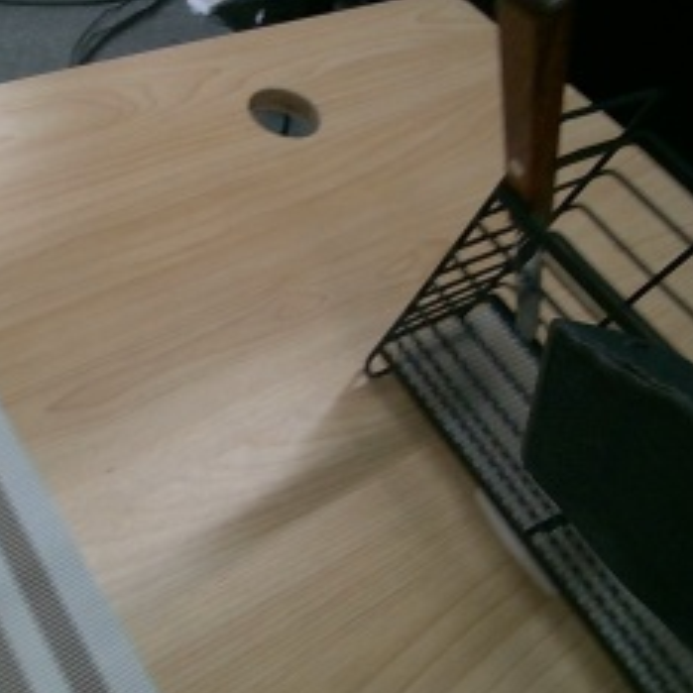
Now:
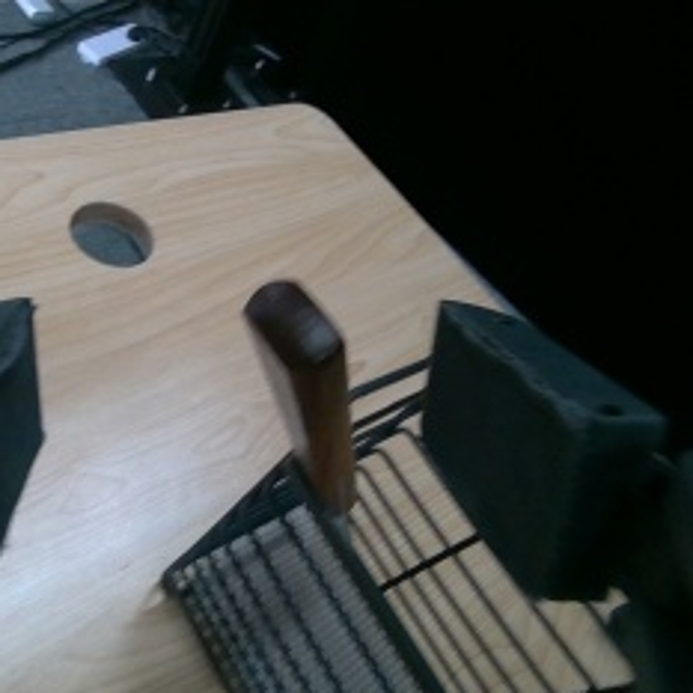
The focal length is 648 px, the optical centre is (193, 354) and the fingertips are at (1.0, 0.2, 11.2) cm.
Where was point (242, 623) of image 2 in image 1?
[440, 396]
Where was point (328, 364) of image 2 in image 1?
[562, 14]
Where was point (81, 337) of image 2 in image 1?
[271, 192]
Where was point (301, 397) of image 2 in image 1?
[539, 50]
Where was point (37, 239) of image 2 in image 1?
[223, 119]
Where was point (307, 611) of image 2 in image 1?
[494, 392]
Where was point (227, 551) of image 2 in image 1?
[414, 340]
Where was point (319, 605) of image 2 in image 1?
[504, 388]
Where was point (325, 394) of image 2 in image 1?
[559, 41]
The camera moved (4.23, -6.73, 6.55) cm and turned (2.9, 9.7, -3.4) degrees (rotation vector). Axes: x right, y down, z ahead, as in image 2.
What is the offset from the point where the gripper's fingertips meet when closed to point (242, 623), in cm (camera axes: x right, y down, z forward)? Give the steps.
Same point in image 1: (440, 396)
Lens distortion: small
Corrected for the turn = (440, 396) rotated by (-2.9, -9.7, 3.4) degrees = (318, 437)
Disparity in y = 437 − 623 = -186 px
Pixels from centre = 437 − 354 = 83 px
Depth = (focal length × move down − pixels from centre × move ahead) ÷ disparity = (648 × (-6.73) − 83 × 6.55) ÷ (-186) = (-4361.04 − 543.65) ÷ (-186) = -4904.69 ÷ (-186) = 26.4 cm
Right of the camera = (x − centre x) × depth ÷ focal length = (242 − 193) × 26.4 ÷ 648 = 2.0 cm
Down from the camera = (y − centre y) × depth ÷ focal length = (623 − 354) × 26.4 ÷ 648 = 11.0 cm
From the fingertips = (right, down, depth) − fingertips = (2.0, 11.0, 26.4) − (1.0, 0.2, 11.2) = (1.0, 10.8, 15.2) cm
If I closed now, would that point be between the fingertips? no
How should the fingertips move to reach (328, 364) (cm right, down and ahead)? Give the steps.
Same point in image 1: (562, 14)
Lens distortion: small
Corrected for the turn = (562, 14) rotated by (-2.9, -9.7, 3.4) degrees = (438, 96)
Disparity in y = 96 − 364 = -268 px
Pixels from centre = 96 − 354 = -258 px
Depth = (focal length × move down − pixels from centre × move ahead) ÷ disparity = (648 × (-6.73) − (-258) × 6.55) ÷ (-268) = (-4361.04 − (-1689.9)) ÷ (-268) = -2671.14 ÷ (-268) = 10.0 cm
Right of the camera = (x − centre x) × depth ÷ focal length = (328 − 193) × 10.0 ÷ 648 = 2.1 cm
Down from the camera = (y − centre y) × depth ÷ focal length = (364 − 354) × 10.0 ÷ 648 = 0.2 cm
From the fingertips = (right, down, depth) − fingertips = (2.1, 0.2, 10.0) − (1.0, 0.2, 11.2) = (1.1, 0.0, -1.2) cm
If I closed now, would that point be between the fingertips? yes
